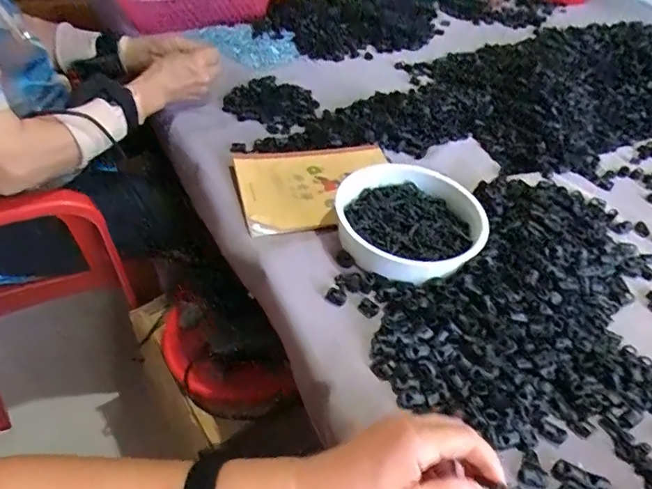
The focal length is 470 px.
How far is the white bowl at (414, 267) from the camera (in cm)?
53.4
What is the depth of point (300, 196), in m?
0.597
